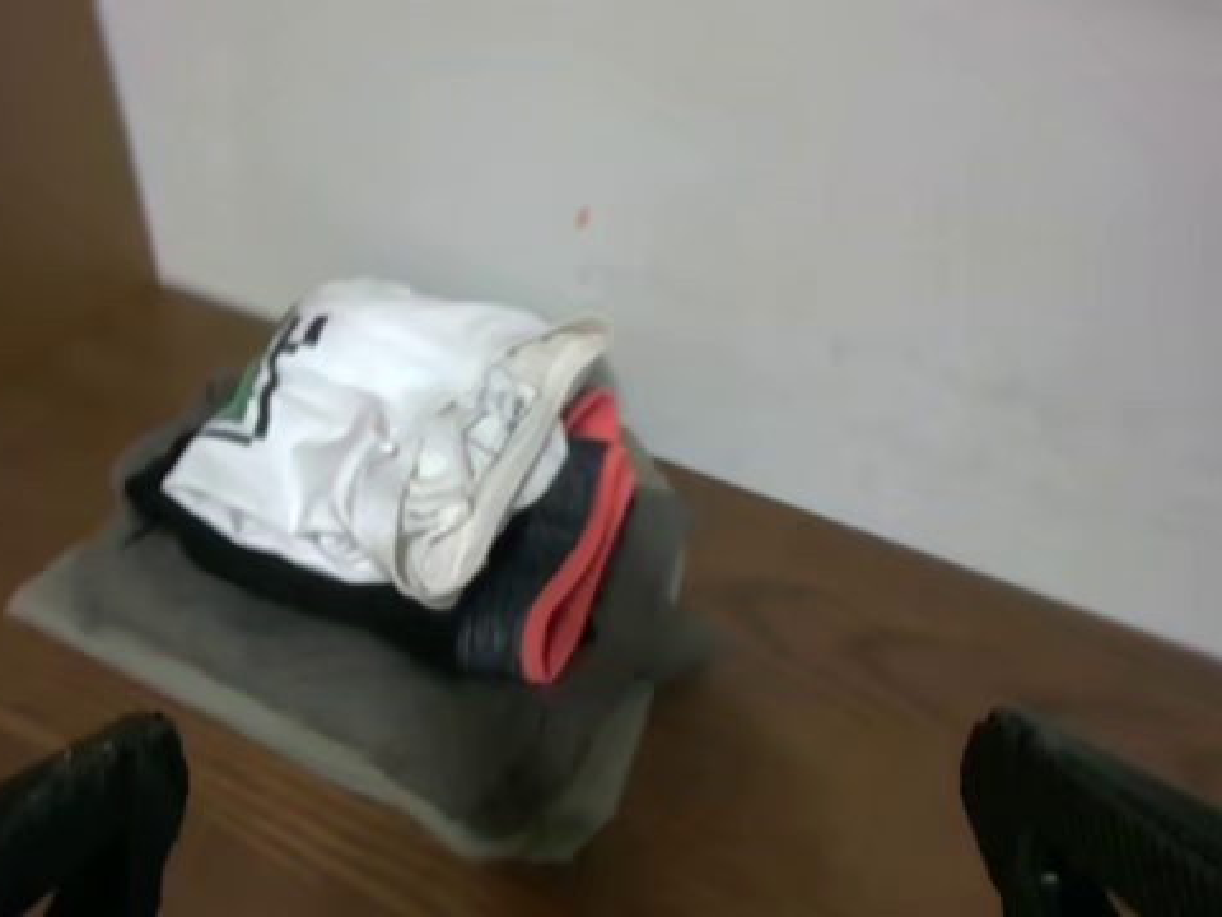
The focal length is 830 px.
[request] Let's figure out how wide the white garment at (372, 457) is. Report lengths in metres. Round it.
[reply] roughly 0.18m
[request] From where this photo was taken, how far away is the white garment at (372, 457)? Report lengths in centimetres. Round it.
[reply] roughly 42cm
